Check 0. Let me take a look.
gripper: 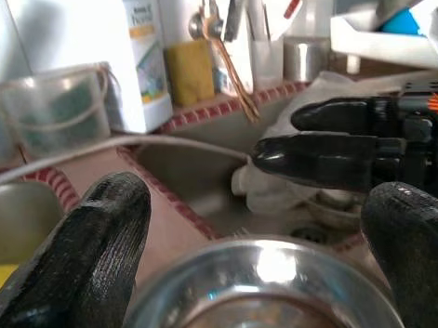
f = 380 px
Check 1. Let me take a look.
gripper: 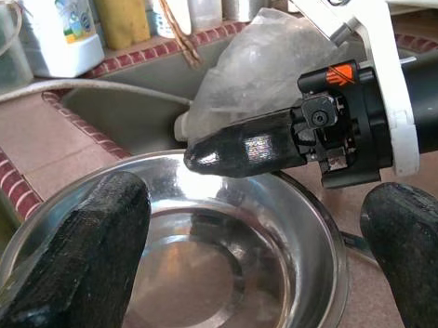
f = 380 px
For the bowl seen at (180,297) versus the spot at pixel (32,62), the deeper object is the spot at pixel (32,62).
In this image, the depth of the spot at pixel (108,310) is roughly 74 mm.
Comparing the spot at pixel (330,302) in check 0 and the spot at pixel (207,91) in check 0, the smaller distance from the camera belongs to the spot at pixel (330,302) in check 0.
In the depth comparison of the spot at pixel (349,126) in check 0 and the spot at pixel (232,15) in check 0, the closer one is the spot at pixel (349,126) in check 0.
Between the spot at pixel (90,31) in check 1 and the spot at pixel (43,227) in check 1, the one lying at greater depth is the spot at pixel (90,31) in check 1.
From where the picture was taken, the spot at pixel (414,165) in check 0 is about 178 mm away.
